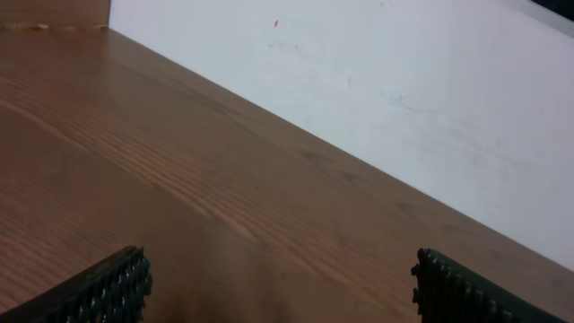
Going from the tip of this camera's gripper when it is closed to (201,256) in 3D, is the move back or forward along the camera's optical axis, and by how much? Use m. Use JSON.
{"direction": "forward", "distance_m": 0.181}

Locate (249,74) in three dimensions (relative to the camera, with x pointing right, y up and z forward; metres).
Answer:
(-0.078, 0.174, 0.580)

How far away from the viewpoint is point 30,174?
26.9 centimetres

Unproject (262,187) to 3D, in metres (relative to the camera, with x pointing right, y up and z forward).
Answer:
(-0.036, -0.035, 0.396)

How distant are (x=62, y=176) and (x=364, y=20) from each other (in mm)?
484

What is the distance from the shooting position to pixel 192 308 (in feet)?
0.772

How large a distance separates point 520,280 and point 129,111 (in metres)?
0.681

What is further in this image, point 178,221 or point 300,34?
point 300,34

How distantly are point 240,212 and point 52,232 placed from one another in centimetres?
17.4

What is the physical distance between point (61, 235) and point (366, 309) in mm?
294

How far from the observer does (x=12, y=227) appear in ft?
0.744

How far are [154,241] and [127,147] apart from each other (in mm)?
142

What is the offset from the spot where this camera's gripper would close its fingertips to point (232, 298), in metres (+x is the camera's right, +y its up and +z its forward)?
(-0.049, -0.086, 0.161)

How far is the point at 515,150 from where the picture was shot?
0.531m

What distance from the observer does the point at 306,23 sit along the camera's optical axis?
1.700ft

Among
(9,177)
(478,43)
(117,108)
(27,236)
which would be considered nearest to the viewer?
(27,236)

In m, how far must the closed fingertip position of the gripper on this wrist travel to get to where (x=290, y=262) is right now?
0.232

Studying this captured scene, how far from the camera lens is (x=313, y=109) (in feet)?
1.907

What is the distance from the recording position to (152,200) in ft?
0.997

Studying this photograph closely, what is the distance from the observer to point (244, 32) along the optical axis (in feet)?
1.796

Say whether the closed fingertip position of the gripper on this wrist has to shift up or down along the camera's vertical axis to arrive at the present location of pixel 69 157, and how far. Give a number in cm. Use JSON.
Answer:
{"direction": "up", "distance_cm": 3.9}

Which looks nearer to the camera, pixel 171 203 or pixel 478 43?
pixel 171 203

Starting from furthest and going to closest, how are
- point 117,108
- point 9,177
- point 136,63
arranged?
point 136,63, point 117,108, point 9,177

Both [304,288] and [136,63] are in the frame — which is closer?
[304,288]

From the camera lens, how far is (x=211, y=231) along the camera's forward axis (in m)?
0.304

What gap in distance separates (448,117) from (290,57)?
314mm

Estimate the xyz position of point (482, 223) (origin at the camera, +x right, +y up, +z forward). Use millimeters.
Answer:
(408, -129, 607)
